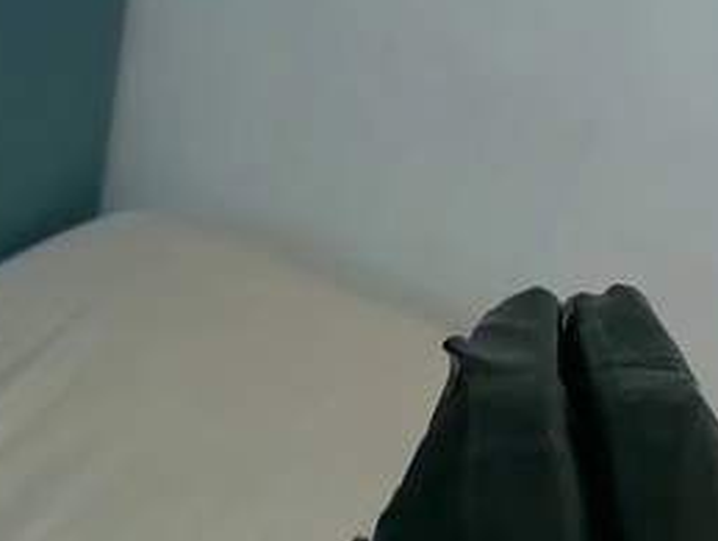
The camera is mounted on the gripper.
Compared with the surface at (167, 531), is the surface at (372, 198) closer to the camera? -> no
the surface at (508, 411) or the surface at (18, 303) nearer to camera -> the surface at (508, 411)
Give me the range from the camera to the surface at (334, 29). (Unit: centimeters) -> 83.0 cm
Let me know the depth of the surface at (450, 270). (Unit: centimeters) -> 86.4 cm
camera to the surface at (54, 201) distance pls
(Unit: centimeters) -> 93.9 cm
